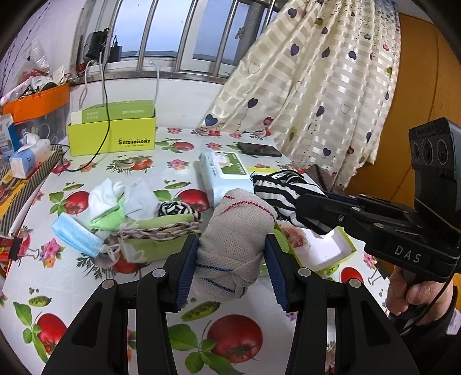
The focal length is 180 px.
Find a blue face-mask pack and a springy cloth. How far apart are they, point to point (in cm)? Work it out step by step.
Blue face-mask pack: at (83, 242), depth ≈ 17.4 cm
Springy cloth: at (229, 253), depth ≈ 10.0 cm
Offset in the image plane ≈ 20.0 cm
Depth offset = 17.4 - 10.0 = 7.4 cm
Distance = sqrt(offset in the image plane^2 + depth offset^2) = sqrt(20.0^2 + 7.4^2) = 21.3 cm
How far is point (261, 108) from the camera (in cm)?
62.1
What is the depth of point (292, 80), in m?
0.553
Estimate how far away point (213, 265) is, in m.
0.099
